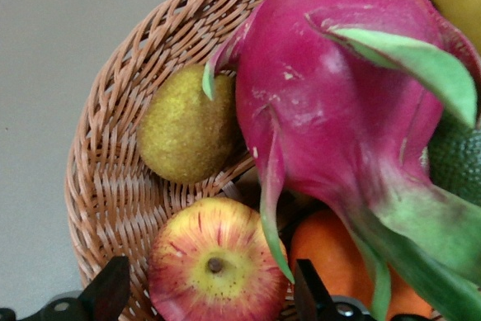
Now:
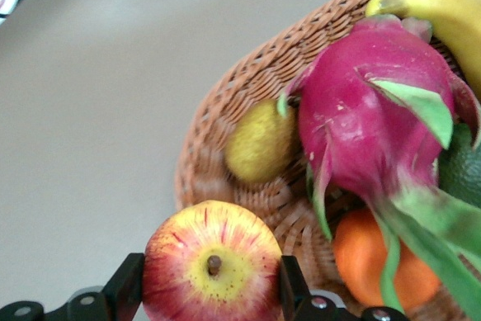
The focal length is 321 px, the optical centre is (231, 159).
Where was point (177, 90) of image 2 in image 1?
[91, 60]
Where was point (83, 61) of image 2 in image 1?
out of view
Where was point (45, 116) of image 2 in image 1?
out of view
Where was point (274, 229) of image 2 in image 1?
hidden
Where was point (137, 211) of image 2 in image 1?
[36, 220]
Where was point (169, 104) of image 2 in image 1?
[80, 79]
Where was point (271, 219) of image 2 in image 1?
hidden
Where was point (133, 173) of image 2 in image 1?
[31, 170]
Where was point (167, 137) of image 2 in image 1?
[77, 122]
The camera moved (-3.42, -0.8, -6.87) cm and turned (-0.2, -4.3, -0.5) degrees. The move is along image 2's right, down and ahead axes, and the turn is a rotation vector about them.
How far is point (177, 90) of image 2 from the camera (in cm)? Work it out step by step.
Match in image 1: (91, 60)
Lens distortion: small
With the camera's turn undone = (91, 60) rotated by (0.2, 4.3, 0.5) degrees = (120, 61)
Shift in x = 120 - 177 = -57 px
Pixels from centre = 120 - 231 = -111 px
Depth = (focal length × move right - pixels from centre × move ahead) / shift = (321 × (-3.42) - (-111) × (-6.87)) / (-57) = (-1097.82 - 762.57) / (-57) = -1860.39 / (-57) = 32.6 cm
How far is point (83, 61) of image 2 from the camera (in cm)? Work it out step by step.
Match in image 1: out of view, so can't triangulate
Depth by eye ≈ 33.5 cm
